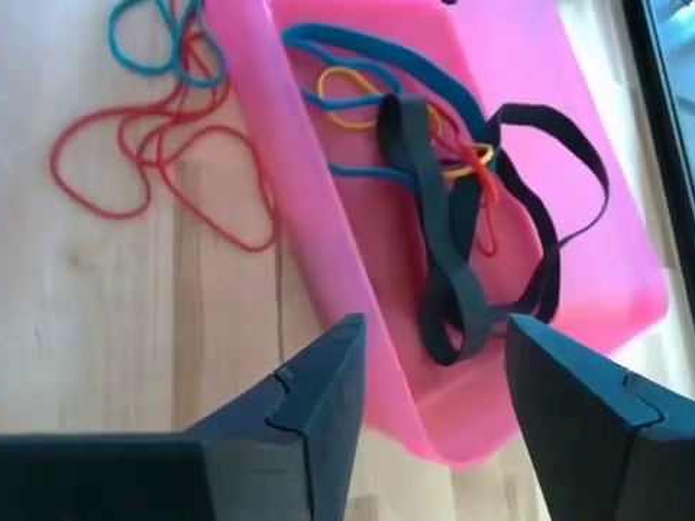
[request] Sideways distance, fingertips to the pink bin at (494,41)?
[reply] right 4.9 cm
[request] Need the vertical delta between the gripper's pointing axis and the pink bin in end-effector coordinates.
[reply] up 8.1 cm
[request] How far ahead along the tool axis is the pink bin from the TCP?
[reply] 23.7 cm
